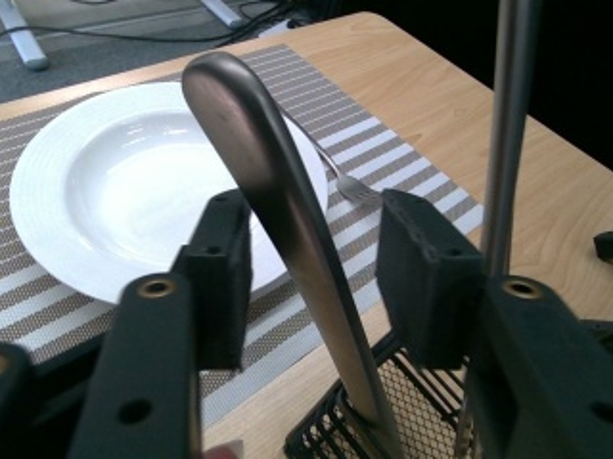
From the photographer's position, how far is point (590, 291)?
0.341 meters

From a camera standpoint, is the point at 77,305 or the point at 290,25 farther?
the point at 290,25

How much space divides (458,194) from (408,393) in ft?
0.643

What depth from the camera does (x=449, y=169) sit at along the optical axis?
39.7 cm

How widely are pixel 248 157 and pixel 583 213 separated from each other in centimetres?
41.8

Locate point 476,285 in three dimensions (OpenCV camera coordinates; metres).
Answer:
(0.032, 0.011, 0.079)

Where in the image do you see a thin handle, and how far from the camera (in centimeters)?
(504, 125), 11.0 centimeters

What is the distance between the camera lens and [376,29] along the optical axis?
549mm

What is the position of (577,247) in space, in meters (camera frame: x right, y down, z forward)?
(0.234, 0.016, 0.367)

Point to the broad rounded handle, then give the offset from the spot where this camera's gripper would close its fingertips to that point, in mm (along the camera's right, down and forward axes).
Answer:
(261, 161), offset (-13, -14, -38)

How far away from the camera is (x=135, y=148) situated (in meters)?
0.322

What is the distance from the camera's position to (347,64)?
19.05 inches

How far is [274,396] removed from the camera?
0.242 m

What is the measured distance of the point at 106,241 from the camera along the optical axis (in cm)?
26.8

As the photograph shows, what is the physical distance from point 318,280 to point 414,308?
21 mm

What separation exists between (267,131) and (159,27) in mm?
1846

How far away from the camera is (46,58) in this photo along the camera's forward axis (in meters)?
1.352

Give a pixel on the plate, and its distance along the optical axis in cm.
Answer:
[113, 182], 30.3 cm

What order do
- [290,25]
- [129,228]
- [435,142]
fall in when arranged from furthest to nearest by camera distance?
[290,25] > [435,142] > [129,228]

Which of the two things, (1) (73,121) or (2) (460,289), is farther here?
(1) (73,121)
